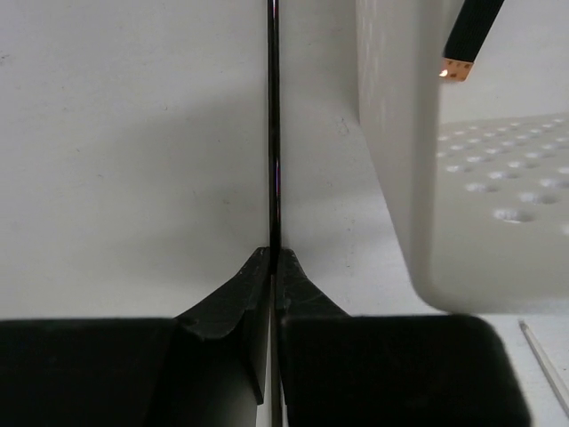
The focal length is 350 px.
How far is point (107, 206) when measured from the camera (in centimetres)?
15.5

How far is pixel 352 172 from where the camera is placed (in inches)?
5.24

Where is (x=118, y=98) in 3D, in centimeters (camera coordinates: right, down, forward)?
(-6.6, -4.7, 13.4)

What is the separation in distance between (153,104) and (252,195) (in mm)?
52

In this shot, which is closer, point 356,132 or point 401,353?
point 401,353

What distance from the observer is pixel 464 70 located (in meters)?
0.107

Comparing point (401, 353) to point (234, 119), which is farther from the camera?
point (234, 119)

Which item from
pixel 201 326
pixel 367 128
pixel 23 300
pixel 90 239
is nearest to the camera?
pixel 201 326

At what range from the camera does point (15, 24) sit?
0.423 feet

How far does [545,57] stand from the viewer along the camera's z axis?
0.106 m

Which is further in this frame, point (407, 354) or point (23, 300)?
point (23, 300)

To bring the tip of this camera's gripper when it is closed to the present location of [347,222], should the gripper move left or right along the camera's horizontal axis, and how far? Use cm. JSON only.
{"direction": "right", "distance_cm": 3.0}

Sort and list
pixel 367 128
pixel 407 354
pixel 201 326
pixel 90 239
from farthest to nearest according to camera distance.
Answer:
pixel 90 239 > pixel 367 128 > pixel 201 326 > pixel 407 354

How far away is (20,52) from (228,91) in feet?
0.271

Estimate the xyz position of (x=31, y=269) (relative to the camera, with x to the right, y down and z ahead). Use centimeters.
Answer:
(-13.1, 2.6, 17.6)

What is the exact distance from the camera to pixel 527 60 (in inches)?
4.21

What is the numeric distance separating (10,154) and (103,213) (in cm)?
4.7

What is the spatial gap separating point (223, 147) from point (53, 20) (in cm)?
7.6

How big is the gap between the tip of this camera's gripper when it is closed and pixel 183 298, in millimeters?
54

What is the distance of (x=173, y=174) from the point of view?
5.67 inches

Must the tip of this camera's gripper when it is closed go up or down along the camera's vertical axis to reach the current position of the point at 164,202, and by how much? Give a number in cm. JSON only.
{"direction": "up", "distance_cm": 2.3}

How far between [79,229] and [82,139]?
0.146 feet

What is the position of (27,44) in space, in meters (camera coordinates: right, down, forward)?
(-0.099, -0.066, 0.131)

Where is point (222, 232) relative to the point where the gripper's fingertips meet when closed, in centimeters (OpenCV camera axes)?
(-2.2, -1.0, 0.2)

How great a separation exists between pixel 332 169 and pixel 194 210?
62 millimetres

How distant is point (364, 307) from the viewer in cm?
15.7

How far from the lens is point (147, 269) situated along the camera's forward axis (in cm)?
16.6
